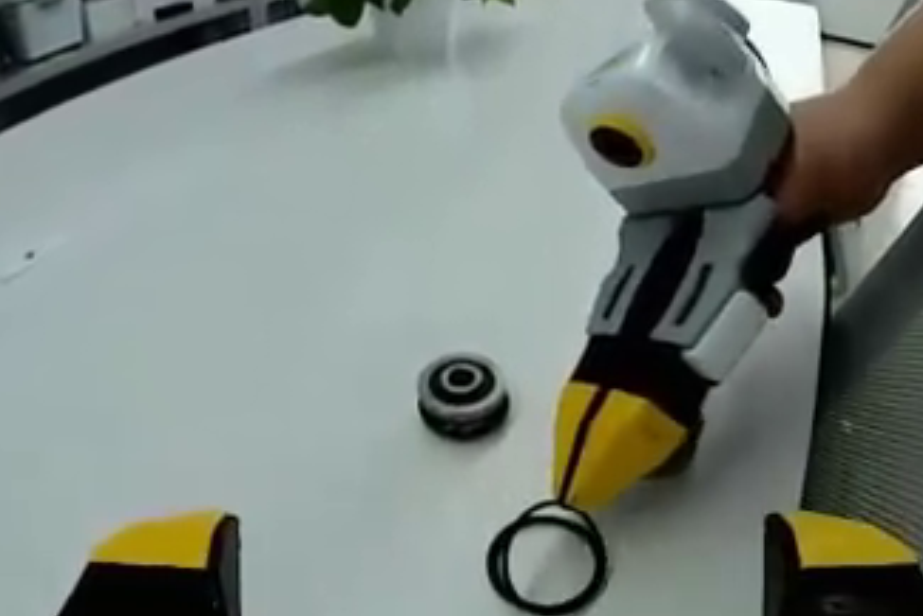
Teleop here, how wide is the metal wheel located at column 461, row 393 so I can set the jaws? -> 4.3 centimeters
